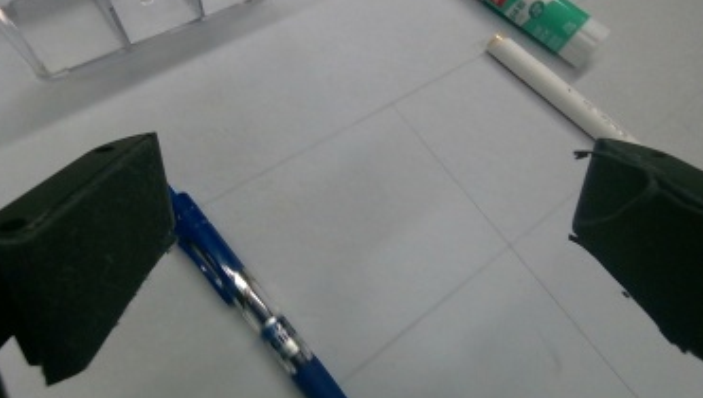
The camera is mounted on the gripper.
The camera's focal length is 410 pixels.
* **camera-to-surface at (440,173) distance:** 204 millimeters
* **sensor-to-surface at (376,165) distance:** 201 millimeters
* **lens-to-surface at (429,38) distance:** 238 millimeters
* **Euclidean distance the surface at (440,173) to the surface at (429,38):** 88 millimeters
